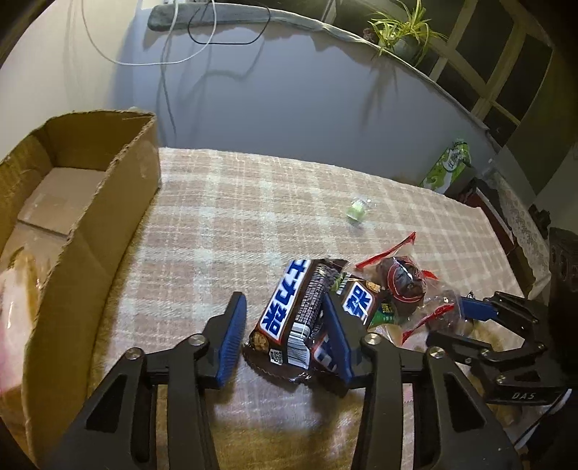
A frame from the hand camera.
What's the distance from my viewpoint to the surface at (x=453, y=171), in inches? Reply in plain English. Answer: The estimated depth of the surface at (x=453, y=171) from the camera is 26.6 in.
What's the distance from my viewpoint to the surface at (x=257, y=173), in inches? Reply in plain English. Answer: The estimated depth of the surface at (x=257, y=173) from the camera is 8.0 in.
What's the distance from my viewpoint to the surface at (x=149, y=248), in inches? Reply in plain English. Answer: The estimated depth of the surface at (x=149, y=248) from the camera is 5.2 in.
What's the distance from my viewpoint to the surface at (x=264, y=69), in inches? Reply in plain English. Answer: The estimated depth of the surface at (x=264, y=69) from the camera is 17.5 in.
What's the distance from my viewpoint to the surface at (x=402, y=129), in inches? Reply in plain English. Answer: The estimated depth of the surface at (x=402, y=129) from the camera is 25.0 in.
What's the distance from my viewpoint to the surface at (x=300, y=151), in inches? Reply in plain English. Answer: The estimated depth of the surface at (x=300, y=151) from the camera is 26.9 in.
